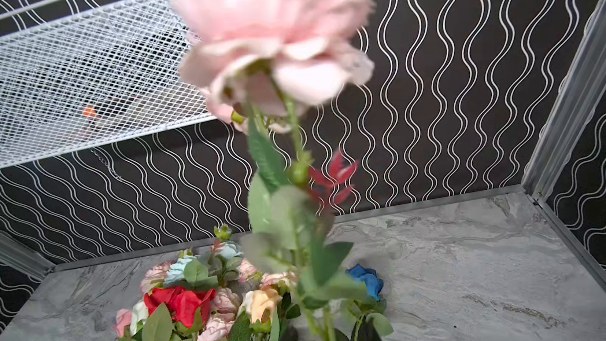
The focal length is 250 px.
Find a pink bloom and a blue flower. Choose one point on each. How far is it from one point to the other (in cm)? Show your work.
Pink bloom: at (120, 333), depth ≈ 41.4 cm
Blue flower: at (364, 275), depth ≈ 38.3 cm
Difference across the image ≈ 41.9 cm
Depth difference = 41.4 − 38.3 = 3.1 cm
Total distance = √(difference across the image² + depth difference²) = √(41.9² + 3.1²) = 42.0 cm
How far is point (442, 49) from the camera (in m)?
0.360
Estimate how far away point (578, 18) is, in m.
0.337
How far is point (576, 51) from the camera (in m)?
0.363
